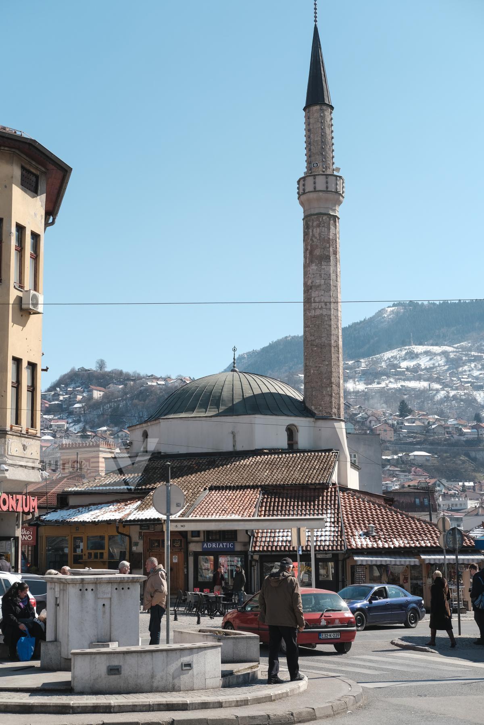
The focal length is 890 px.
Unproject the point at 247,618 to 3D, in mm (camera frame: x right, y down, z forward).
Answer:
(103, 4829, 16781)

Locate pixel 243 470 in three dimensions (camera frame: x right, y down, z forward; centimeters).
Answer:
(6, 457, 3769)

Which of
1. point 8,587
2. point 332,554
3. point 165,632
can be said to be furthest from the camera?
point 332,554

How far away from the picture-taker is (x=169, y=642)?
13.9 meters

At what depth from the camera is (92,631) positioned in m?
11.2

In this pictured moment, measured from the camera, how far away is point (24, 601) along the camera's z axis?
12.8m

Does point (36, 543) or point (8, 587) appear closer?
point (8, 587)

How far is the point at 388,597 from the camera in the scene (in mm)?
22391

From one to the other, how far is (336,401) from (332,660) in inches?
1100

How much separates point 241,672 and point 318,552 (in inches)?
788

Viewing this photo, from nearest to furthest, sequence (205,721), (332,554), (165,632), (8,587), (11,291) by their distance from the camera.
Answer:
1. (205,721)
2. (8,587)
3. (165,632)
4. (11,291)
5. (332,554)

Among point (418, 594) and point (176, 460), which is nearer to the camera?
point (418, 594)

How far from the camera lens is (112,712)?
918 cm

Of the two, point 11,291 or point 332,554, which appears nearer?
point 11,291

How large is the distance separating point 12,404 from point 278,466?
17175 millimetres

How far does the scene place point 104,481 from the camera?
4072 centimetres

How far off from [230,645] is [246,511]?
2073 cm

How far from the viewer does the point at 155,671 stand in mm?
10102

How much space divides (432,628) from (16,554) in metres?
13.1

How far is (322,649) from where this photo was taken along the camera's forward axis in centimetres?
1742

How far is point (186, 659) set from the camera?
10.3 m

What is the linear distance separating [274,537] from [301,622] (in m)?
20.3

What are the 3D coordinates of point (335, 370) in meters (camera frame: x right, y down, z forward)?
(4.51, 0.40, 42.75)
